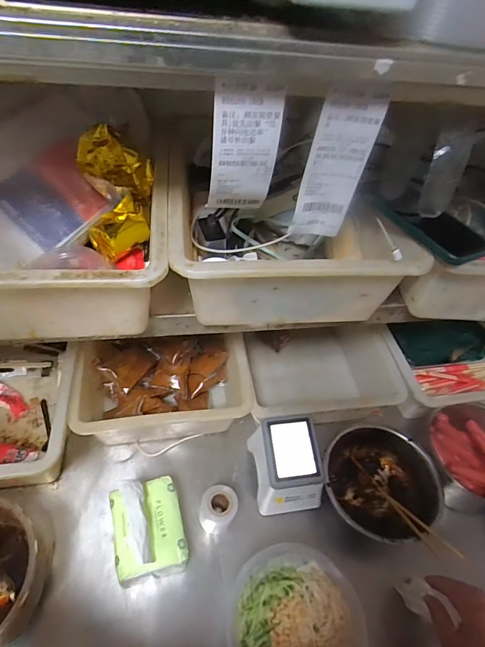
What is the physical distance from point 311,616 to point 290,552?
2.88 inches

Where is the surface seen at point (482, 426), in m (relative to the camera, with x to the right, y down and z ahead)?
(0.436, 0.186, 0.700)

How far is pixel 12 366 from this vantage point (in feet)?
2.389

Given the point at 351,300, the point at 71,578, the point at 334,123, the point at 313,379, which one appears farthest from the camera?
the point at 313,379

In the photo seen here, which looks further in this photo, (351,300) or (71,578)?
(71,578)

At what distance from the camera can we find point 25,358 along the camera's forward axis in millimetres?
748

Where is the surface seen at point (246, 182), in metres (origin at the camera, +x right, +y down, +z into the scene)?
(0.004, -0.128, 0.350)

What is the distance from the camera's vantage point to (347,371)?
816mm

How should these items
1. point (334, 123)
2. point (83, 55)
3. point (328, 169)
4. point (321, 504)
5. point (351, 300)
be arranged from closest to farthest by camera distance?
point (83, 55), point (334, 123), point (328, 169), point (351, 300), point (321, 504)

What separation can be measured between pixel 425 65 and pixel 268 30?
13.0 centimetres

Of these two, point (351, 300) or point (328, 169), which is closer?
point (328, 169)

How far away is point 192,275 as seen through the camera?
36.7 cm

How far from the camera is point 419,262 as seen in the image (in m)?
0.404

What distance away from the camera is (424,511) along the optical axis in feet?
2.071

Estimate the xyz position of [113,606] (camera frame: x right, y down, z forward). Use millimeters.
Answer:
(-177, 386, 526)

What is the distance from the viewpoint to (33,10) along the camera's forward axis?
235mm

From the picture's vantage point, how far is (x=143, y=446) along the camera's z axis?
26.06 inches

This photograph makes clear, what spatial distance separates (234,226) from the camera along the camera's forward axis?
0.518 metres

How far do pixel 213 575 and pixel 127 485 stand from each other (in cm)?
17.9

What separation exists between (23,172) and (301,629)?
641 mm

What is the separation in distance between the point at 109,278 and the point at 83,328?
0.333 feet

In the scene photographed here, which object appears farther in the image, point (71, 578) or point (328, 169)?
point (71, 578)

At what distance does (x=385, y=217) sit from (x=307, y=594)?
1.565 ft
